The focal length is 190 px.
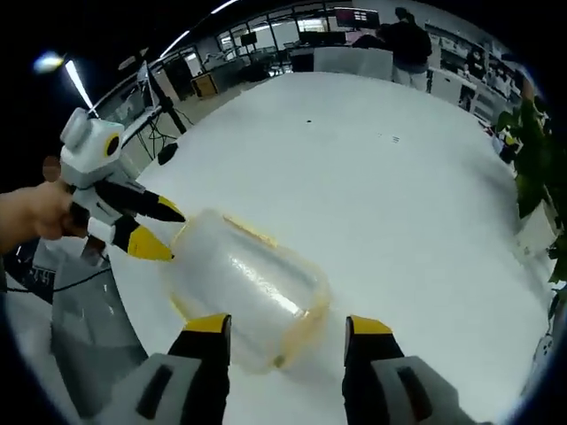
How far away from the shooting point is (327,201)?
26.8 centimetres

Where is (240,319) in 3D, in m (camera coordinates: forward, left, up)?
(0.204, 0.053, -0.114)

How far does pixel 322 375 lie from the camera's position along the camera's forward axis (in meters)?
0.150

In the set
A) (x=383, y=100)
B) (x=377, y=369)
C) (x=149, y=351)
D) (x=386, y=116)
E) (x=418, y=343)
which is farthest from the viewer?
(x=383, y=100)

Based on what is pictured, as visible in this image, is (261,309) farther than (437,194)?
No

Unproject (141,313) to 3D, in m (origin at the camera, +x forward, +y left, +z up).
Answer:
(0.229, 0.249, -0.154)

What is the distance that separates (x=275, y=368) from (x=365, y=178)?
11.78 inches

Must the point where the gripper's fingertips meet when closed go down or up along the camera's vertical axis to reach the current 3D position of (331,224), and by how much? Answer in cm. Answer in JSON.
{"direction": "up", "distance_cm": 5.7}

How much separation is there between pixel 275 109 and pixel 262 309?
541 millimetres

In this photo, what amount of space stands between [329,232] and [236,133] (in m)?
0.390

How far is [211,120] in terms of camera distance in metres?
0.578

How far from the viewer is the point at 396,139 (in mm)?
317

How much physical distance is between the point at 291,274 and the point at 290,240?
0.157 ft

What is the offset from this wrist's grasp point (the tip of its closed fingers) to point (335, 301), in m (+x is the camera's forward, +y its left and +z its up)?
(0.066, -0.047, -0.030)

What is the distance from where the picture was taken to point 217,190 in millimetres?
336

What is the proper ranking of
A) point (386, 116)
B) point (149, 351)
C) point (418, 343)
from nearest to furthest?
point (418, 343)
point (149, 351)
point (386, 116)

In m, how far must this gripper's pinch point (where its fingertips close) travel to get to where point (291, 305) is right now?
0.083

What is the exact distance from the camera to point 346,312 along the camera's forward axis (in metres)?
0.183

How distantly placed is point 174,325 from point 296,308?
0.183 metres

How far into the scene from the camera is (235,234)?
0.896 ft

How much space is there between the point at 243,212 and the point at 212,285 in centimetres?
12.4

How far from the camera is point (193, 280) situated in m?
0.246

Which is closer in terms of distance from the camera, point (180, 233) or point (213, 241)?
point (213, 241)

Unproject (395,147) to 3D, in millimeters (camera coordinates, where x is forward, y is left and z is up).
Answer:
(304, -226, 159)

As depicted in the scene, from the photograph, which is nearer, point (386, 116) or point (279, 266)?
point (279, 266)

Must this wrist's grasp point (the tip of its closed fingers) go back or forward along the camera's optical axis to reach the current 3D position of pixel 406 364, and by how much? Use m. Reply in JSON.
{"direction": "back", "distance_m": 0.083}

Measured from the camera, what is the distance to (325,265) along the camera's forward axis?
219mm
